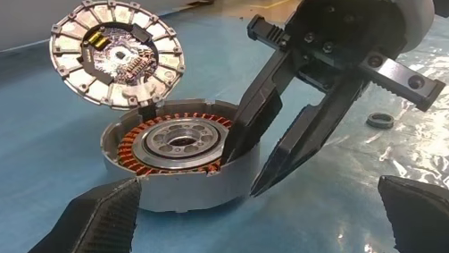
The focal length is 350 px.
Operator: Set the gripper width for the lid near 113,52: how wide is it?
Robot: 8.9 centimetres
